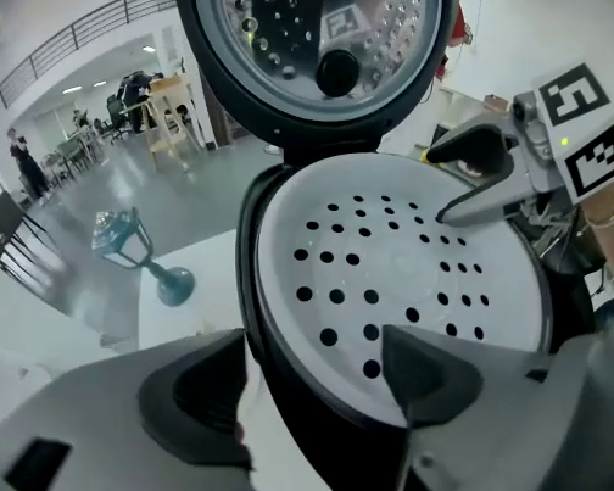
The tray at x=400, y=266 and the point at x=197, y=330 differ in depth, and the closer of them is the tray at x=400, y=266.
From the lens, the point at x=155, y=195 is about 144 cm away.
The point at x=219, y=151 is more remote from the camera than the point at x=318, y=165 by 162 cm.
The point at x=210, y=271 and the point at x=171, y=366 differ in depth, and the closer of them is the point at x=171, y=366.
Seen from the camera, the point at x=182, y=367 lies at a depth of 4 cm.
Going straight from the tray at x=400, y=266 to the point at x=219, y=151 covers 221 cm.
